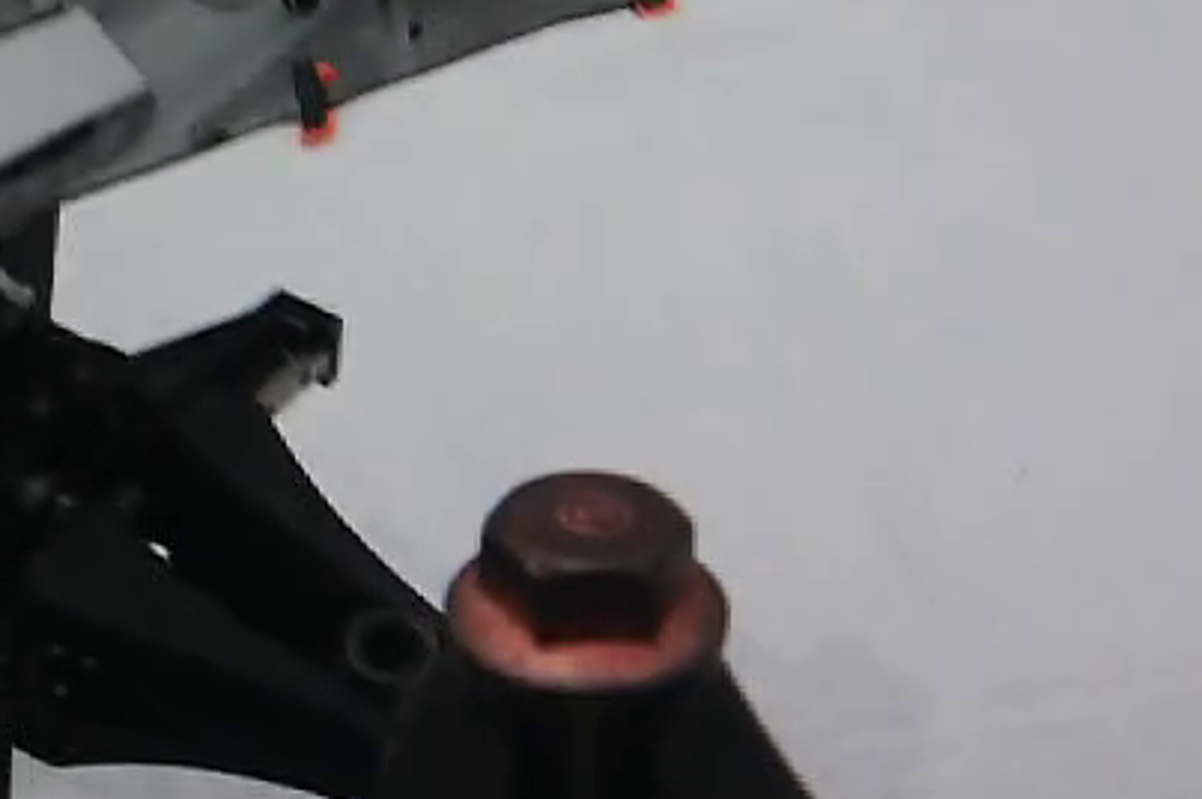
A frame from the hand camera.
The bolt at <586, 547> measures 0.014 m across.
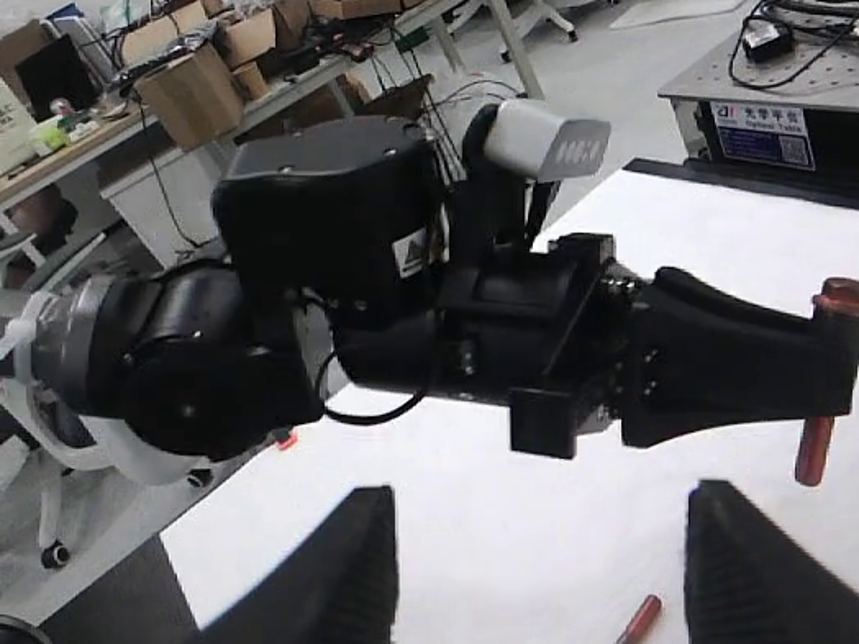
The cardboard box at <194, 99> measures 0.214 m across.
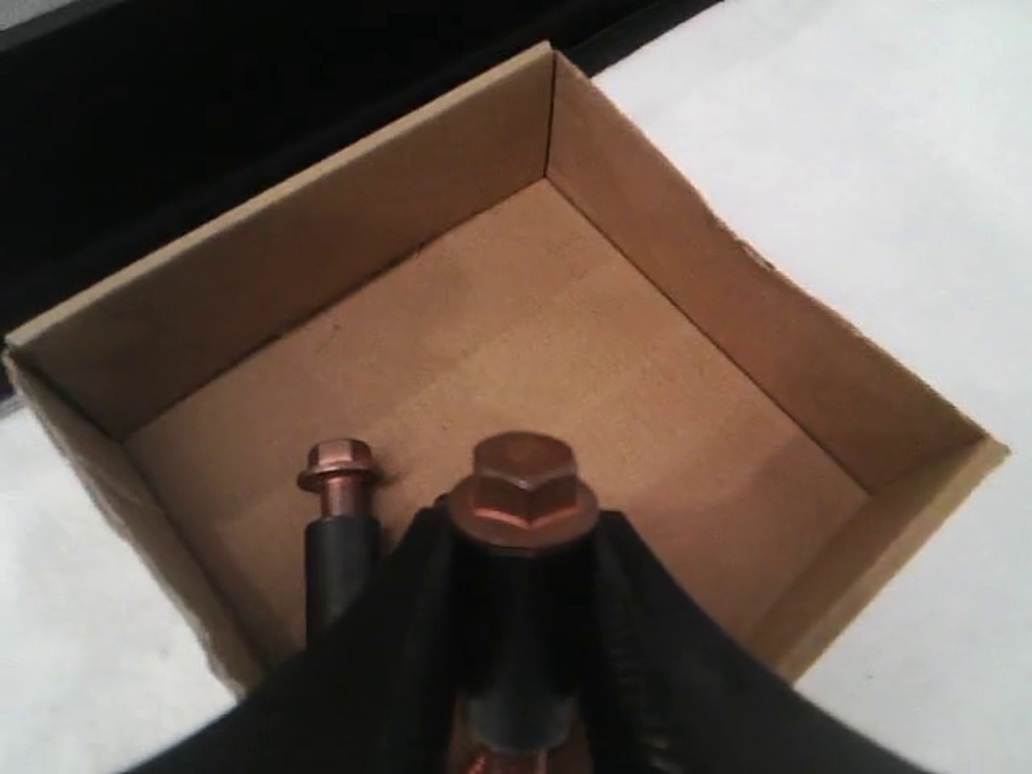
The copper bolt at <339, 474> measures 0.018 m across.
